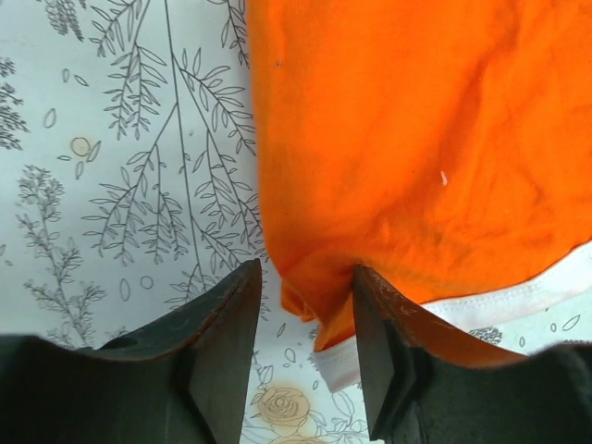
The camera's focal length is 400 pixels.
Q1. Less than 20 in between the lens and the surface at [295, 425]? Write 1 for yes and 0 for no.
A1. 1

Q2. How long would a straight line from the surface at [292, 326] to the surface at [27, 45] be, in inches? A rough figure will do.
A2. 6 in

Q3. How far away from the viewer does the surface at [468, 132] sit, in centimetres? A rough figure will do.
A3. 13 cm

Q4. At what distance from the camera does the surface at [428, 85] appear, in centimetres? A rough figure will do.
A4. 13 cm

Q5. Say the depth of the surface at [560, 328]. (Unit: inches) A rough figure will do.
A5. 7 in

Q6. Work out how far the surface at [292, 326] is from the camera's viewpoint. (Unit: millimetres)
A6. 184 mm

